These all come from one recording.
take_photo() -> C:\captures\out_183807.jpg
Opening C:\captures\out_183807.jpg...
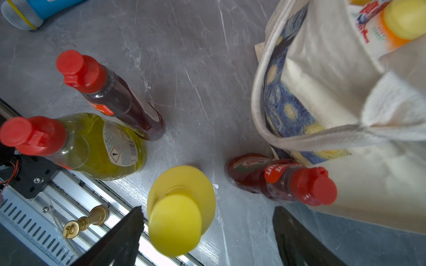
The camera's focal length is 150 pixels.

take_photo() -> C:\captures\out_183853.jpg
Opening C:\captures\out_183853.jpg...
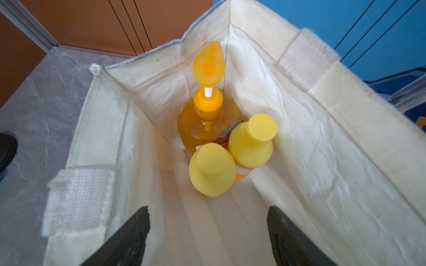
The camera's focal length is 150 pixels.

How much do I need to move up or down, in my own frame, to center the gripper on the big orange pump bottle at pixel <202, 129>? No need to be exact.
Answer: Up: 1 millimetre
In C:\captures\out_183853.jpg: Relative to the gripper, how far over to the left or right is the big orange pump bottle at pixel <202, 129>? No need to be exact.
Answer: Left: 9 millimetres
